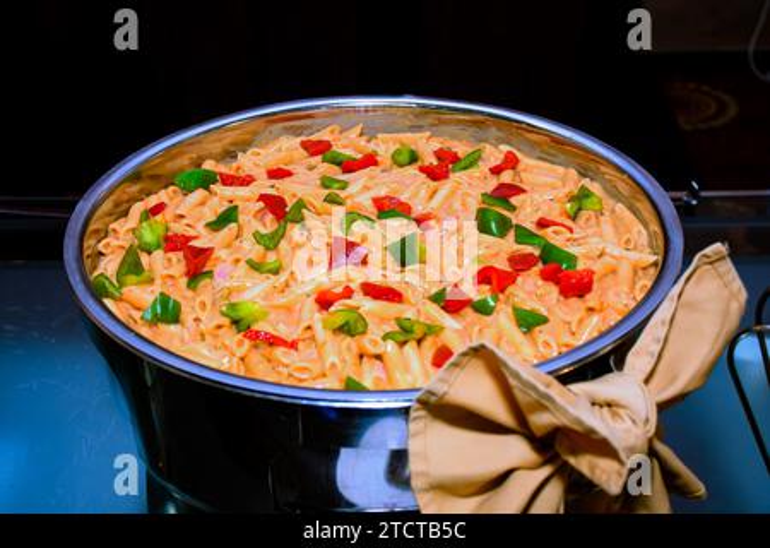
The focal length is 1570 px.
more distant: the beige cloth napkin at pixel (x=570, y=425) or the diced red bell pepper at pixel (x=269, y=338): diced red bell pepper
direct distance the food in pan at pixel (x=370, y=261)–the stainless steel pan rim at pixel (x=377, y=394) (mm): 201
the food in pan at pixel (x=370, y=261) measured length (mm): 368
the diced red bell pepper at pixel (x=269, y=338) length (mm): 35
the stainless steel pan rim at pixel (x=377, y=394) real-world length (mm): 359
